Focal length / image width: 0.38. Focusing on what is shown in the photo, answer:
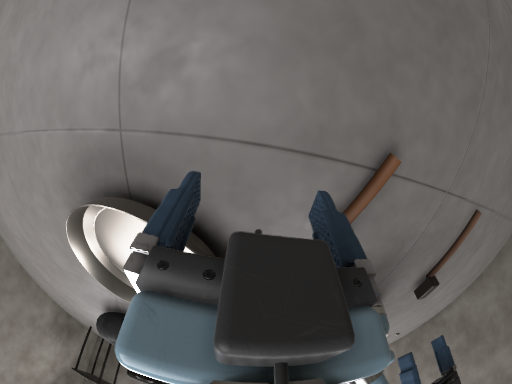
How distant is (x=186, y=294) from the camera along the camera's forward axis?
0.06m

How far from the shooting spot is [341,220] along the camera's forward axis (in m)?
0.12

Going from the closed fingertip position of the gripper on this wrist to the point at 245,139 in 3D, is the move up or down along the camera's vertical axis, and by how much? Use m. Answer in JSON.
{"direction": "up", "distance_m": 0.077}

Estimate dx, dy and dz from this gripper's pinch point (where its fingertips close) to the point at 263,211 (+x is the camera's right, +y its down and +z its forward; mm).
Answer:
(11, 31, 178)

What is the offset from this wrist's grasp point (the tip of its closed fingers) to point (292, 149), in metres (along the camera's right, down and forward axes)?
(0.051, -0.065, 0.117)

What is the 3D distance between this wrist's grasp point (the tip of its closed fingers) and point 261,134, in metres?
0.14

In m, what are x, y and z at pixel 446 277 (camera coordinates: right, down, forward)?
(0.970, 0.435, 0.573)

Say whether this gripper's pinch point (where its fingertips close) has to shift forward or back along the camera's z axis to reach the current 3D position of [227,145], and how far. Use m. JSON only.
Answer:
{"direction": "forward", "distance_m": 0.115}

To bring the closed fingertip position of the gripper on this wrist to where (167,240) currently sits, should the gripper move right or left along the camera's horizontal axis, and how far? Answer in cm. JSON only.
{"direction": "left", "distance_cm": 4.5}

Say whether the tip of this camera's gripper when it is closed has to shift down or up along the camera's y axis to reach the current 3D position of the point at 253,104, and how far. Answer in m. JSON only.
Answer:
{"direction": "up", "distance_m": 0.120}

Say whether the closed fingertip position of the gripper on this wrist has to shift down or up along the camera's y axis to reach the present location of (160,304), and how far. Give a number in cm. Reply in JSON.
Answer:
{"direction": "down", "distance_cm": 3.3}

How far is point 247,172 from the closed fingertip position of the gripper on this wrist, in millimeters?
143

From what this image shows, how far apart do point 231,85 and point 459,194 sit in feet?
1.96

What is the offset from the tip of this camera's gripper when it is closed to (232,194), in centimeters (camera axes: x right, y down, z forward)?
(-4.1, 0.1, 16.0)

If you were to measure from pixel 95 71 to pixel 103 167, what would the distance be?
0.591ft

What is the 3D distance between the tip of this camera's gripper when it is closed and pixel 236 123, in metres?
0.14

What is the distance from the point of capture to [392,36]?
0.17 metres

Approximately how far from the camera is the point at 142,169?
0.964 feet

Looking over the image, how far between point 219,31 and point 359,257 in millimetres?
280

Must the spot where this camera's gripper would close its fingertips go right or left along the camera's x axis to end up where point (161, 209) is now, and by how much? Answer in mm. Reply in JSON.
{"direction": "left", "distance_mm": 56}
